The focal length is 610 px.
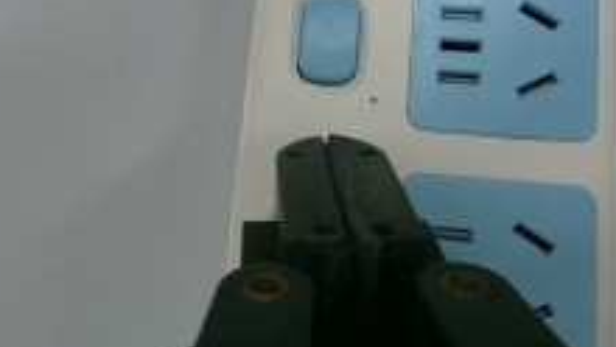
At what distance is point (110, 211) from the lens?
0.15 meters

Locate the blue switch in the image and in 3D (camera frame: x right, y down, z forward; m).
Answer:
(329,37), at (0.004, -0.027, 0.120)

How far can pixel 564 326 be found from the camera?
4.39 inches

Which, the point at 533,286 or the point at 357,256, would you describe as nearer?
the point at 357,256

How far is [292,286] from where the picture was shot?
72 mm

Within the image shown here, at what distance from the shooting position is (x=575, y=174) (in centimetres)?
11.4

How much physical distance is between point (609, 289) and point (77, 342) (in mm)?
116

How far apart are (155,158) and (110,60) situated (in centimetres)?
3.0

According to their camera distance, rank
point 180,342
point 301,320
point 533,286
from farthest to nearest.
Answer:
point 180,342 > point 533,286 > point 301,320

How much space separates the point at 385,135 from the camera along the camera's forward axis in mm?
118

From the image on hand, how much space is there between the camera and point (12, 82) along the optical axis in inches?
6.16

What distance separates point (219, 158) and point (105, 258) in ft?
0.12

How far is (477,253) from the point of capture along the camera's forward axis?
0.372 feet

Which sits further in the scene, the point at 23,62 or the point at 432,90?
the point at 23,62

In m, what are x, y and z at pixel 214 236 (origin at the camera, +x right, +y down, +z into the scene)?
(-0.023, 0.015, 0.147)

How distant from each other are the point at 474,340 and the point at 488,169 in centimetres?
5.7

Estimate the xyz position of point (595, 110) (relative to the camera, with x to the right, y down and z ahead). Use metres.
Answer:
(0.053, -0.012, 0.116)

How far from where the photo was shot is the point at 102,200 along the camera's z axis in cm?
15.0
